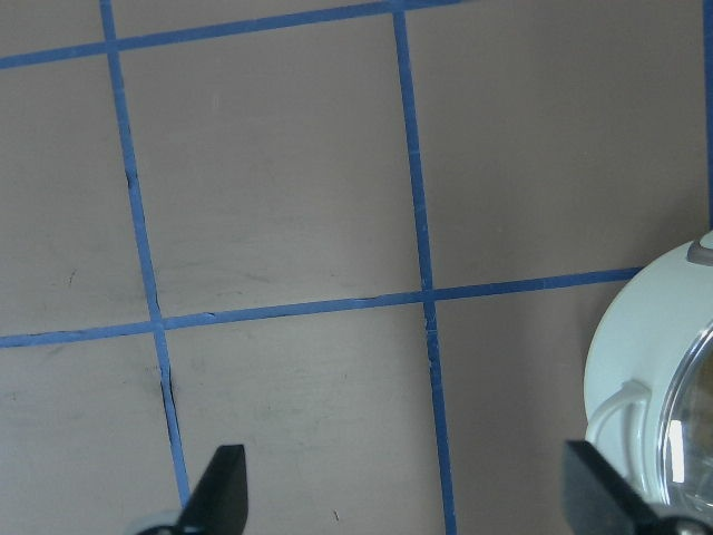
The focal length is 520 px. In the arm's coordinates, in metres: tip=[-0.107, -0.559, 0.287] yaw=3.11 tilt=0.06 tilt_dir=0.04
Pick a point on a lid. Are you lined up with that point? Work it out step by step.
Lid: at (696, 484)
Spot straight below the gripper: (393, 300)
Offset right in the image ≈ 0.214 m
Offset up in the image ≈ -0.120 m
Image right, in the arm's axes = (cos(yaw), sin(yaw)) = (cos(3.11), sin(3.11)) = (-1.000, 0.032)
Image up, in the arm's axes = (-sin(yaw), cos(yaw)) = (-0.032, -1.000)
Move = offset right × image right + offset up × image up = 0.214 × (-1.000, 0.032) + (-0.120) × (-0.032, -1.000) = (-0.210, 0.127) m
Target = tip + move = (-0.107, -0.559) + (-0.210, 0.127) = (-0.317, -0.432) m
Distance to move = √((-0.210)² + 0.127²) = 0.245 m
Lined up (within 0.02 m)? 0.245 ≥ 0.02, so no
